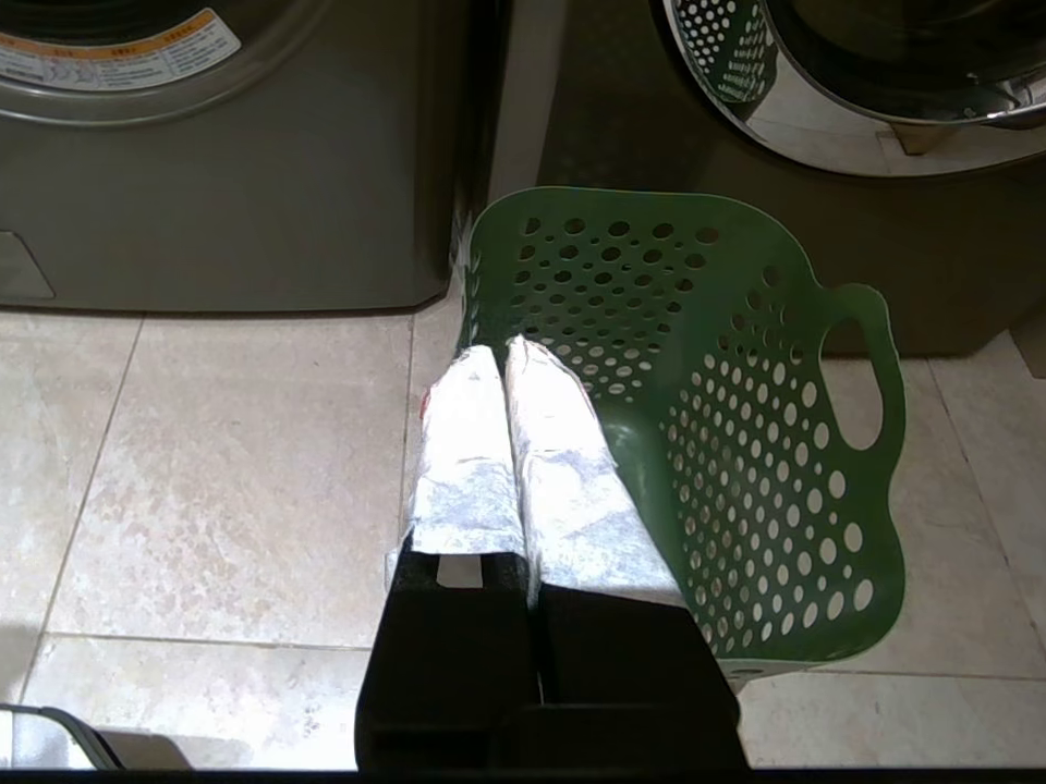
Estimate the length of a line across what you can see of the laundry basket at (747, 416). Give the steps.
Real size ≈ 38.5 cm
Edges: (564, 187), (900, 606)
Size in the image = sqrt((900 - 564)^2 + (606 - 187)^2) = 537 px
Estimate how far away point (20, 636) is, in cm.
65.6
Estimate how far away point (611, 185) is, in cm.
67.2
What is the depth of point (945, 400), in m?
0.874
